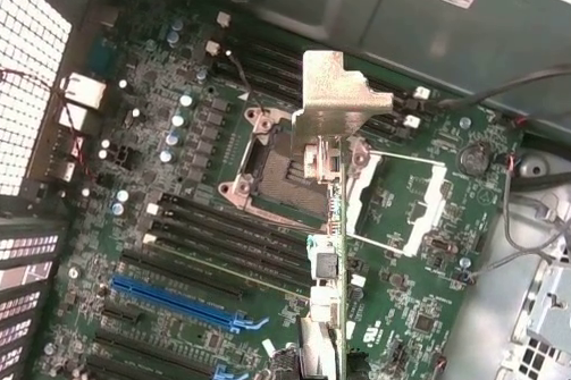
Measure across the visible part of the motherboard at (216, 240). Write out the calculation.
Real size ≈ 29.5 cm
Endpoints: (62, 184), (451, 327)
Size in pixels = √((451 − 62)² + (327 − 184)²) = 414 px
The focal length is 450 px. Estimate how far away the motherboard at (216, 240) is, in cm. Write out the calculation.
Distance = focal length × real size ÷ size in pixels = 450 × 29.5 ÷ 414 = 32.1 cm
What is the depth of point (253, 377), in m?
0.33
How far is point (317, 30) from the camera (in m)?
0.30
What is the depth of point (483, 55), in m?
0.26
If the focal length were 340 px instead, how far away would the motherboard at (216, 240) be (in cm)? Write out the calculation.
Distance = focal length × real size ÷ size in pixels = 340 × 29.5 ÷ 414 = 24.2 cm
